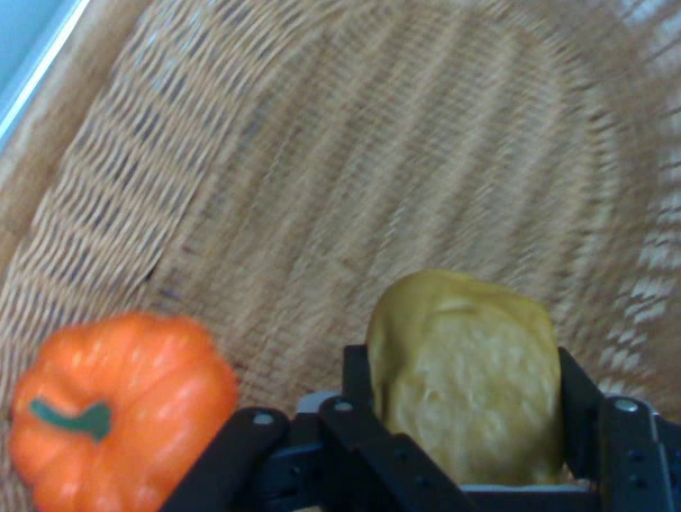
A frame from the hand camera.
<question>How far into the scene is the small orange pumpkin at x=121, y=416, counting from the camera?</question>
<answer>It's roughly 24.0 cm from the lens.</answer>
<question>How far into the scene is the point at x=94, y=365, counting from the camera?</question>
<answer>It's roughly 24.4 cm from the lens.</answer>
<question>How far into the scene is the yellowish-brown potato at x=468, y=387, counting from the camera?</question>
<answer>It's roughly 15.4 cm from the lens.</answer>
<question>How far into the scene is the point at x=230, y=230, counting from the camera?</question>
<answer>It's roughly 30.9 cm from the lens.</answer>
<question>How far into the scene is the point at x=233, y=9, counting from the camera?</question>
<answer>It's roughly 32.2 cm from the lens.</answer>
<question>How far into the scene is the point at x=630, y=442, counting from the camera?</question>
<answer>It's roughly 11.7 cm from the lens.</answer>
